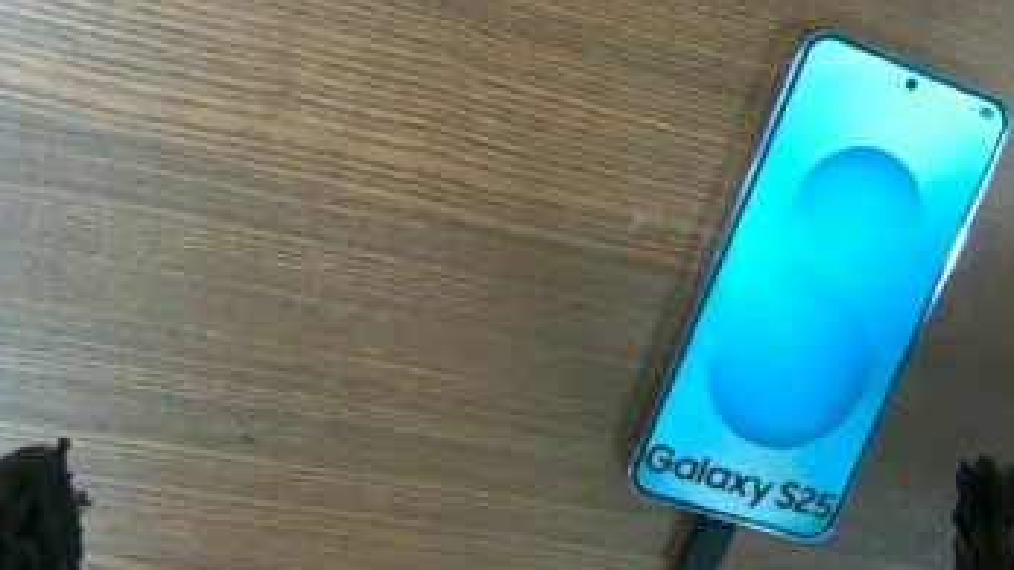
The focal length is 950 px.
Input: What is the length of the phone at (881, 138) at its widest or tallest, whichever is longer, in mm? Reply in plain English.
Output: The real-world length of the phone at (881, 138) comes to approximately 145 millimeters.
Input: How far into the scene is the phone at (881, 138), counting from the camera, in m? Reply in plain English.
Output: From the viewpoint of this photo, the phone at (881, 138) is 0.273 meters away.
